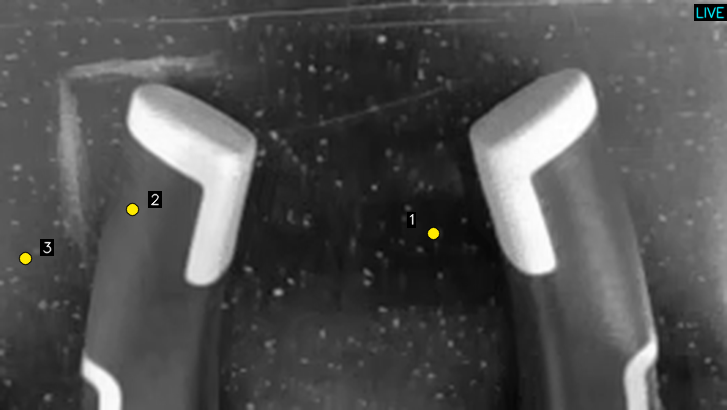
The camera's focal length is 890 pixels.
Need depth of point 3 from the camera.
Approximately 9.6 centimetres.
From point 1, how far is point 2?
Approximately 3.3 centimetres.
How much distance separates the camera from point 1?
Approximately 9.7 centimetres.
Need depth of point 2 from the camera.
Approximately 8.1 centimetres.
